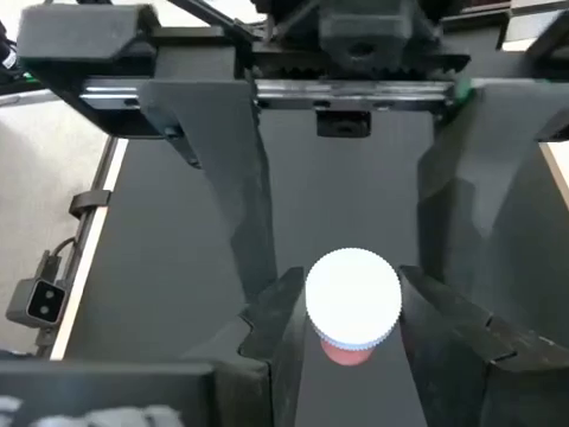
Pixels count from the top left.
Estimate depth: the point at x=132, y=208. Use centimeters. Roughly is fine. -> 54 cm.
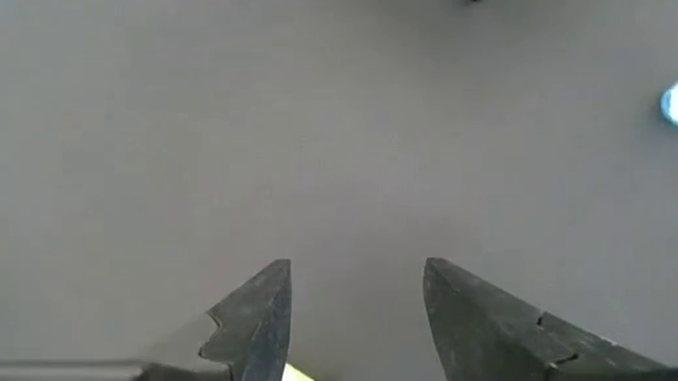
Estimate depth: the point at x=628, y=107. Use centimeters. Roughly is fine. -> 21 cm.
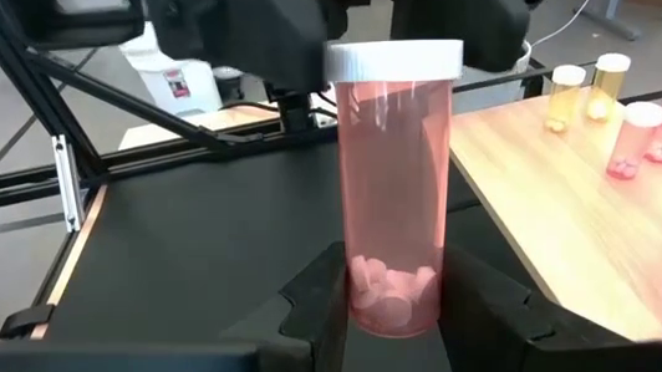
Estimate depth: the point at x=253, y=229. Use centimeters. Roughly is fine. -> 57 cm.
